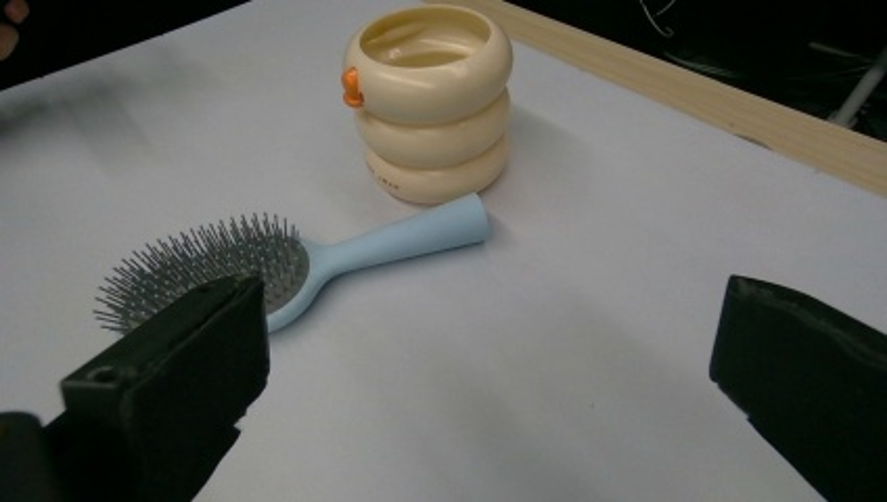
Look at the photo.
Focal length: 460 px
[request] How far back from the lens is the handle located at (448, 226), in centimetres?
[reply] 27.4 cm.
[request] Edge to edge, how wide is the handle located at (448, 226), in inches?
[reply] 0.9 in.
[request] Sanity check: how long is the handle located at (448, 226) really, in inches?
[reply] 3.9 in.
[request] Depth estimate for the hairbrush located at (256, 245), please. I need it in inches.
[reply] 10.9 in.
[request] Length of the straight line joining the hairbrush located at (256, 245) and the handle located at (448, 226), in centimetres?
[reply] 11.7 cm.
